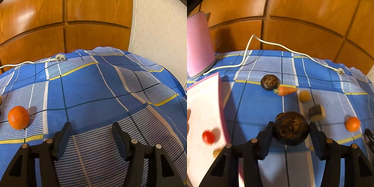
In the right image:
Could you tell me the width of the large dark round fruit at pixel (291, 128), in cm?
Just about 4.4 cm.
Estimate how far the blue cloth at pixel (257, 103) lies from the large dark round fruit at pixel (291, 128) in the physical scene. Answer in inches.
Around 4.3 in.
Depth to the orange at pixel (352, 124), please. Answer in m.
Maybe 0.163 m.
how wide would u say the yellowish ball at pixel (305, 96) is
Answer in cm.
It measures about 2.8 cm.
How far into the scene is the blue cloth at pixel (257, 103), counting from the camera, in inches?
Close to 7.0 in.
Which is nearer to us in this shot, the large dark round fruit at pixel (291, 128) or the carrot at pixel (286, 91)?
The nearer one is the large dark round fruit.
